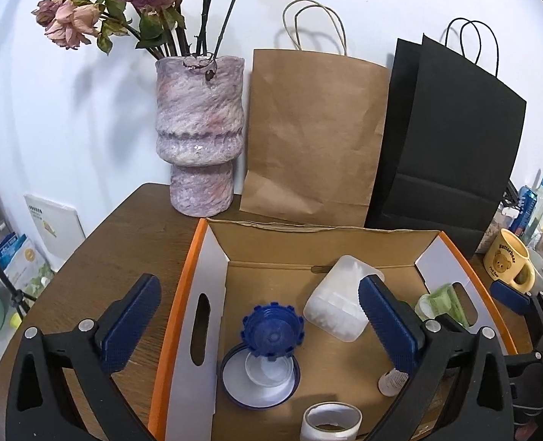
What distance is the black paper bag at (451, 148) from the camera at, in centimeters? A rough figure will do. 24 centimeters
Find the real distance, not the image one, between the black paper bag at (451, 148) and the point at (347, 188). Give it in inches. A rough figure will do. 7 inches
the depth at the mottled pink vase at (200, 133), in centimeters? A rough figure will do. 26 centimeters
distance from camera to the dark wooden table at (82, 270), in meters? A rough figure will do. 0.23 meters
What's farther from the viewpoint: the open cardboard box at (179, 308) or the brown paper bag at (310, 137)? the brown paper bag
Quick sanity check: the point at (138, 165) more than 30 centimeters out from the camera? yep
